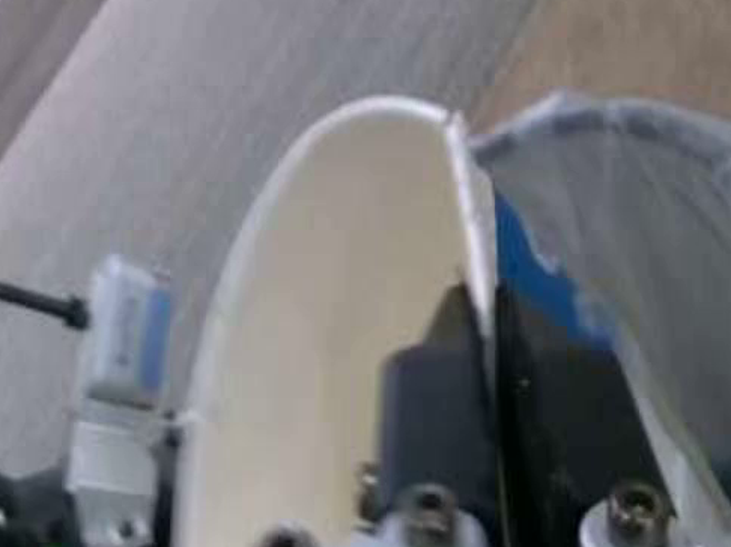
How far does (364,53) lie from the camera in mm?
1166

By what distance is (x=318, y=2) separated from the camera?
138.3cm

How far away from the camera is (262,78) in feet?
4.55

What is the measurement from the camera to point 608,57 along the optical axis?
77.4 centimetres

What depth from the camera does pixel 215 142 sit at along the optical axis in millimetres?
1386
